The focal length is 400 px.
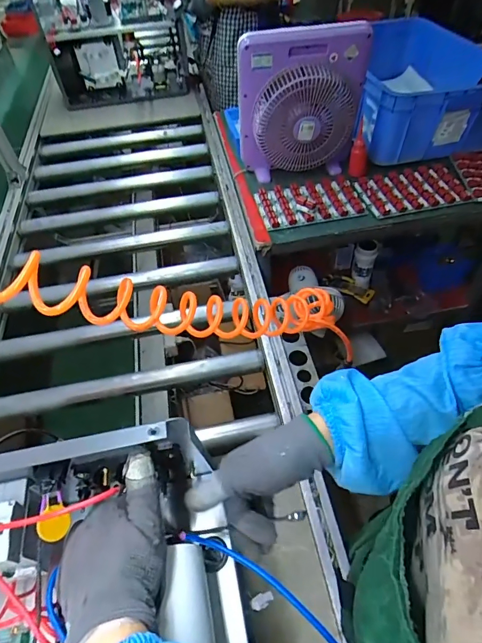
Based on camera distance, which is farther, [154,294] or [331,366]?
[331,366]

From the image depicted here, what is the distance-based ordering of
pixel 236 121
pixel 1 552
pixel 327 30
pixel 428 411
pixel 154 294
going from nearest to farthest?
1. pixel 1 552
2. pixel 428 411
3. pixel 154 294
4. pixel 327 30
5. pixel 236 121

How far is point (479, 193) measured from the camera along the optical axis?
1.003 meters

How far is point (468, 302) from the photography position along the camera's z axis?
50.80 inches

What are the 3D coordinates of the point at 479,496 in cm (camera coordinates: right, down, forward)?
(13.3, 9.7, 22.3)

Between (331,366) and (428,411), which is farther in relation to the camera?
(331,366)

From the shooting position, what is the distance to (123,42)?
1.487 metres

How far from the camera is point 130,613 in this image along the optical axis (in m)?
0.252

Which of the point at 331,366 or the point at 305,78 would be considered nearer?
the point at 305,78

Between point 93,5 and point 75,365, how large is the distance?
130.1 centimetres

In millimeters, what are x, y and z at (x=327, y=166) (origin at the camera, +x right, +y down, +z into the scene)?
(235, -422, 1093)

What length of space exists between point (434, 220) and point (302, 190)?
0.340m

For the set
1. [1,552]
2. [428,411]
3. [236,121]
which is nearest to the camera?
[1,552]

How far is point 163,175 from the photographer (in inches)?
49.65

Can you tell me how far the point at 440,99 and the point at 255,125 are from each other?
0.455 meters

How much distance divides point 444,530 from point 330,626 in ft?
1.357

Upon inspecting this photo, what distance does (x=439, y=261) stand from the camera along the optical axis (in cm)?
130.9

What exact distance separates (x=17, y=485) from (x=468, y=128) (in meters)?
1.231

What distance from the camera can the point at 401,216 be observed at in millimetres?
984

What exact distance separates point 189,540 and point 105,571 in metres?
0.075

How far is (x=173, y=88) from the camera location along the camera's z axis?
1640 mm

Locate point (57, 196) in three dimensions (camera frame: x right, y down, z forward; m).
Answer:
(-0.558, -0.380, 1.217)

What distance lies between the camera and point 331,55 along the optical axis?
90.7 cm
